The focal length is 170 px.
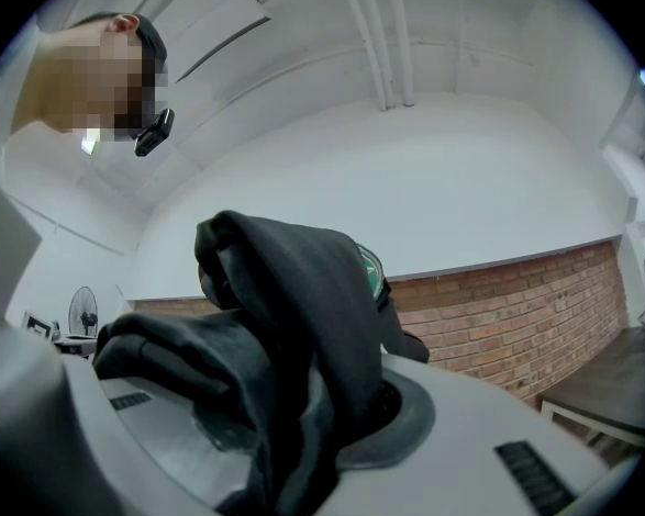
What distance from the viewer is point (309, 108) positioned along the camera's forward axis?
50.46 inches

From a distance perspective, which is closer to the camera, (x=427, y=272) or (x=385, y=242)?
(x=427, y=272)

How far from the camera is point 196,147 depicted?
1.44 meters

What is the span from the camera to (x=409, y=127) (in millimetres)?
905

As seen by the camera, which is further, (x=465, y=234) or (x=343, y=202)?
(x=343, y=202)

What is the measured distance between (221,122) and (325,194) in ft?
5.03

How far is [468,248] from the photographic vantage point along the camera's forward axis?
1.883 feet

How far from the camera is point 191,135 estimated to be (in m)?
1.30

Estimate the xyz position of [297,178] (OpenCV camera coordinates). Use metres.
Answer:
(-0.167, -0.533, 1.038)

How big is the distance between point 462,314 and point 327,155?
1.19 metres

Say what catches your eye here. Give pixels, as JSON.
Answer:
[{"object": "dark cloth", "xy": [296, 328]}]

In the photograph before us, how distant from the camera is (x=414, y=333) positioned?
0.63m

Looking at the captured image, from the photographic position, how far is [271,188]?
1089 mm

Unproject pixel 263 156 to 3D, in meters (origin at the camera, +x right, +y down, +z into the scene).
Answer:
(-0.528, -0.917, 1.308)

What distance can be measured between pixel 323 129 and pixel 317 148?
0.28 m

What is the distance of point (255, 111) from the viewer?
4.086 ft

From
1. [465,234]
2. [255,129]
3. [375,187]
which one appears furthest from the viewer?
[255,129]

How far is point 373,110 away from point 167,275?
237.9cm
